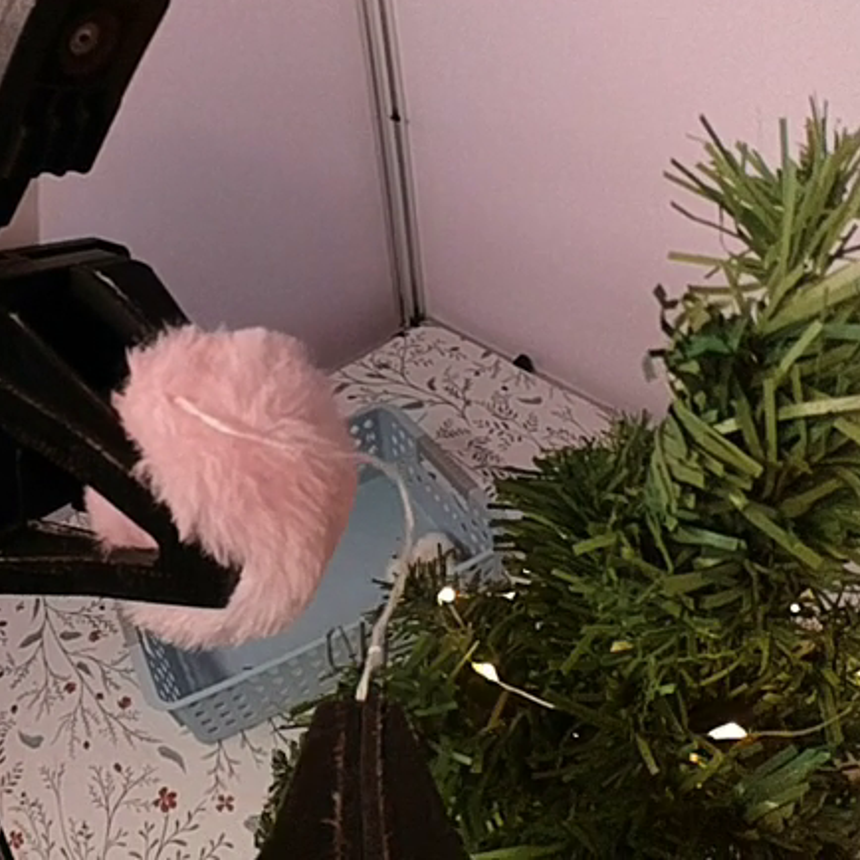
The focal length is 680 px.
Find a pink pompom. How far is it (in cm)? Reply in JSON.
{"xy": [234, 474], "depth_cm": 10.4}
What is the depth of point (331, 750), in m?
0.077
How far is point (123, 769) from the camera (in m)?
0.439
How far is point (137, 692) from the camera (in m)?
0.498
